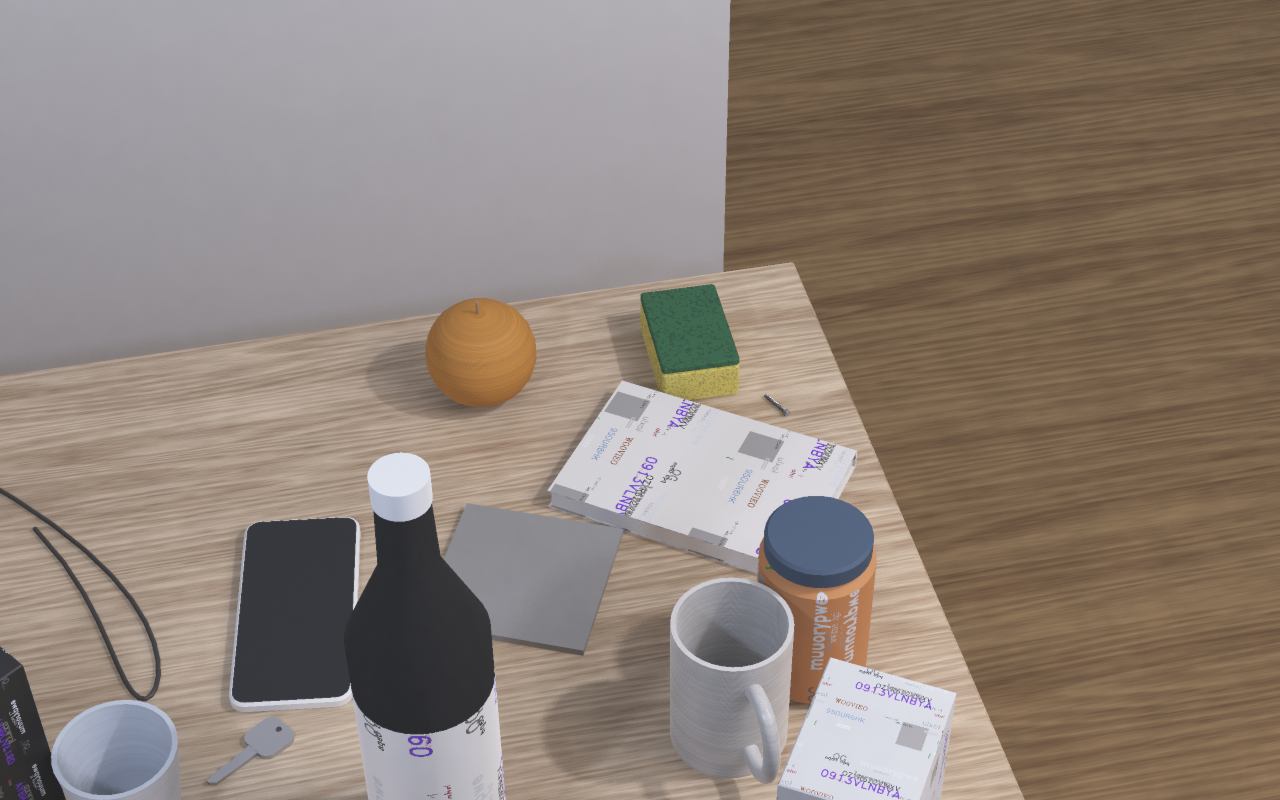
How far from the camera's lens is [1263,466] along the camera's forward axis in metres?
2.319

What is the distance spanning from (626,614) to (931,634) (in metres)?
0.194

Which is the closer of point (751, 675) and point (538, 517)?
point (751, 675)

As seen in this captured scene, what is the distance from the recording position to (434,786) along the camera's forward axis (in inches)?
43.64

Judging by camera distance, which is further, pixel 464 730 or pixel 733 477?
pixel 733 477

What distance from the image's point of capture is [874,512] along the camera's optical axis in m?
1.402

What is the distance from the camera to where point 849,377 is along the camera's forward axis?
2.431 meters

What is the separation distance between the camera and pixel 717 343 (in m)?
1.476

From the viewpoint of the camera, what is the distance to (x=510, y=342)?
1.439 meters

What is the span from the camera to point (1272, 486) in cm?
229.6

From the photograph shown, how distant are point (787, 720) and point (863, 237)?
4.739 ft

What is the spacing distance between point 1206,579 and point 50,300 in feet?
3.948

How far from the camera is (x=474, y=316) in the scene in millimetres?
1442

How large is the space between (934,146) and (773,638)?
1.627 metres

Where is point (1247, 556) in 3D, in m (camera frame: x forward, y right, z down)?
(2.219, 0.644, 0.166)

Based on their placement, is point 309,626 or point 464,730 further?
point 309,626

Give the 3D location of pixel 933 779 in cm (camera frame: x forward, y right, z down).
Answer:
(107.6, 15.1, 19.5)
